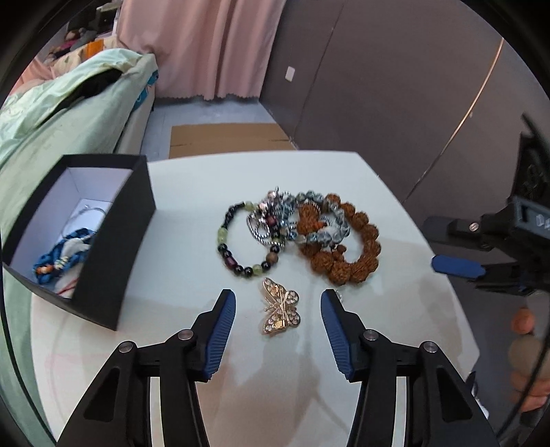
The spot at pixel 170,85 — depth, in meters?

1.017 m

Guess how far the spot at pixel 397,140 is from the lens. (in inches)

21.1 in

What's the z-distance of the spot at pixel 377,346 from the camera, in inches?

2.4 in

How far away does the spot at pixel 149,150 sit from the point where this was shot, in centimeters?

84.2 cm

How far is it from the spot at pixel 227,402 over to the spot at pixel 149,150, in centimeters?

109.5 cm

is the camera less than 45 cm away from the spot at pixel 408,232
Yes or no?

yes

